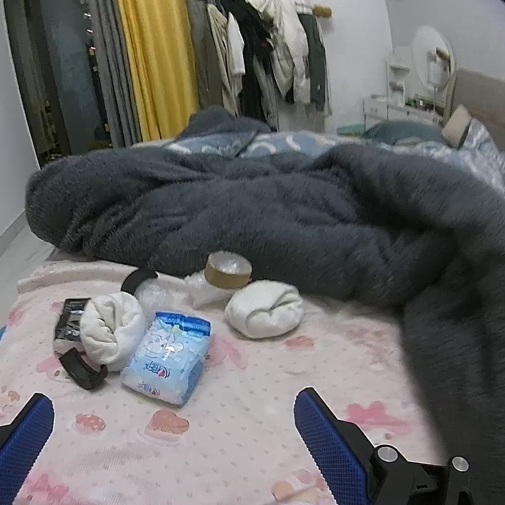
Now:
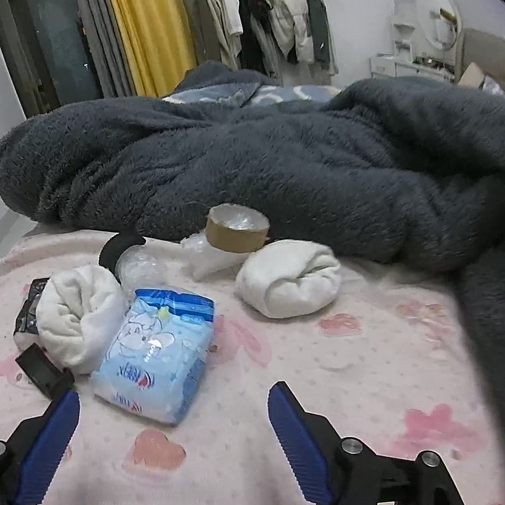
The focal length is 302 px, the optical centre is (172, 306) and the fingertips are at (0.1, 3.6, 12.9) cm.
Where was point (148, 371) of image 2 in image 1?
[166, 366]
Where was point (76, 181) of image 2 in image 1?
[100, 220]
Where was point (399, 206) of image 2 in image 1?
[353, 256]
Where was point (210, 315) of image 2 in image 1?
[208, 332]
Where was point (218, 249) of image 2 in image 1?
[213, 286]
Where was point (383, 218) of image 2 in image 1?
[339, 265]
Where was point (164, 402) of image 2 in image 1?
[176, 388]
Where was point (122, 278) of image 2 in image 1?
[141, 302]
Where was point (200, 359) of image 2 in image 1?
[200, 361]
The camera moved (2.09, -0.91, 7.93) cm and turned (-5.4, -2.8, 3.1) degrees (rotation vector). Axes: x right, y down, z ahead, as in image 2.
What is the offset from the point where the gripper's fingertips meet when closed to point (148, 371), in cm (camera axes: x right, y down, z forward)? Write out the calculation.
Match in image 1: (166, 366)
Lens distortion: small
Without the rotation = (166, 366) rotated by (5.4, 2.8, -3.1) degrees = (183, 337)
Disparity in x = 183 − 148 = 35 px
Pixels from centre = 183 − 172 = 11 px
Depth = (focal length × move right − pixels from centre × move ahead) / disparity = (302 × 2.09 − 11 × 7.93) / 35 = (631.18 − 87.23) / 35 = 543.95 / 35 = 15.5 cm
Right of the camera = (x − centre x) × depth / focal length = (148 − 172) × 15.5 / 302 = -1.2 cm
Down from the camera = (y − centre y) × depth / focal length = (371 − 306) × 15.5 / 302 = 3.3 cm
From the fingertips = (right, down, depth) − fingertips = (-1.2, 3.3, 15.5) − (0.1, 3.6, 12.9) = (-1.3, -0.3, 2.6) cm
Between the fingers? no
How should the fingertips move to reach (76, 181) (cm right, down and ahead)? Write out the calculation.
Match in image 1: (100, 220)
Lens distortion: too large to triangulate
Depth ≈ 30.2 cm
Right of the camera ≈ -10.7 cm
Down from the camera ≈ -13.9 cm
From the fingertips = (right, down, depth) − fingertips = (-10.7, -13.9, 30.2) − (0.1, 3.6, 12.9) = (-10.8, -17.5, 17.3) cm
Between the fingers? no
